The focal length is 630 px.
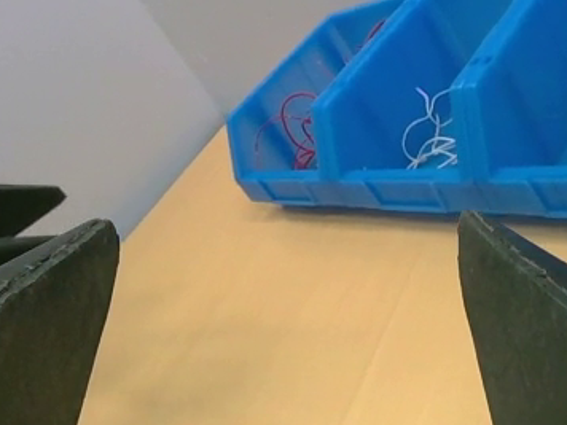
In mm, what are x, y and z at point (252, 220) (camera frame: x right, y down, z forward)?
(-34, 8, 709)

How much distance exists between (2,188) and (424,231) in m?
0.334

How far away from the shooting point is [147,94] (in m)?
0.991

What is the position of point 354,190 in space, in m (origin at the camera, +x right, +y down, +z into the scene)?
(0.061, -0.020, 0.544)

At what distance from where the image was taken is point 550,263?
109 millimetres

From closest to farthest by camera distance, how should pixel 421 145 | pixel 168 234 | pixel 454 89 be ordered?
pixel 454 89, pixel 421 145, pixel 168 234

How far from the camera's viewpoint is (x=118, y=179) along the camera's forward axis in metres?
0.947

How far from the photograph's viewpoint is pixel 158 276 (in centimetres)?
73.8

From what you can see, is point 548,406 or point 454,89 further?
point 454,89

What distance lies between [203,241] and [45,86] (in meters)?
0.346

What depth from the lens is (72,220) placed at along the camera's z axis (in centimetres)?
89.6

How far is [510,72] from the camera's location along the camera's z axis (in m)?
0.439

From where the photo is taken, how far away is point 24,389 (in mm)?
106

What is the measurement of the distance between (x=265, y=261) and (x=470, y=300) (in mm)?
492

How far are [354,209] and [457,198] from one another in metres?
0.155

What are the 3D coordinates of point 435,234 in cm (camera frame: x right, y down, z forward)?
(12.3, 1.7, 50.8)

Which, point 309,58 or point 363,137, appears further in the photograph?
point 309,58

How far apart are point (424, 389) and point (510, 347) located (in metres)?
0.307

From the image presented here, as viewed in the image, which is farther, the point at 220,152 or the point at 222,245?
the point at 220,152

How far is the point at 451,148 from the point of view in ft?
1.896

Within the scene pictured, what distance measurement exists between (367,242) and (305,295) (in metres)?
0.070

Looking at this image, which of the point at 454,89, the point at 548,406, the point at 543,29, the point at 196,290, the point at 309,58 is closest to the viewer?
the point at 548,406

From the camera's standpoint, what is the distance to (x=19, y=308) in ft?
0.338
